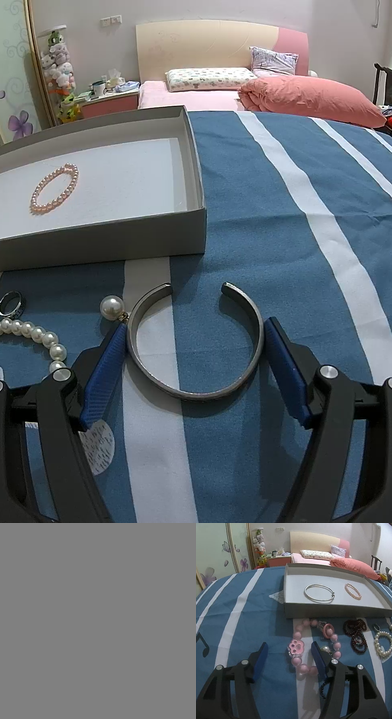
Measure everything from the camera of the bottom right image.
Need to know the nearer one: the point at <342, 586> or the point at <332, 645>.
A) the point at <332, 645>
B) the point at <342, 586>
A) the point at <332, 645>
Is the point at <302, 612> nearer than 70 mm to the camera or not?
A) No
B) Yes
A) No
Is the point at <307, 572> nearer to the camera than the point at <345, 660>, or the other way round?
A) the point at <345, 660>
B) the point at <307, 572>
A) the point at <345, 660>
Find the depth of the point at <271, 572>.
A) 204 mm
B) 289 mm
B) 289 mm
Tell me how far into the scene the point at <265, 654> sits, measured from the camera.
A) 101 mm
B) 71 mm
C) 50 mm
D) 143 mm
A) 101 mm
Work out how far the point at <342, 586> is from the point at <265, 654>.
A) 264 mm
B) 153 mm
A) 264 mm
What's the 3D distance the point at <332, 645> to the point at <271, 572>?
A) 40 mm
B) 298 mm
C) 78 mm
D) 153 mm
B) 298 mm
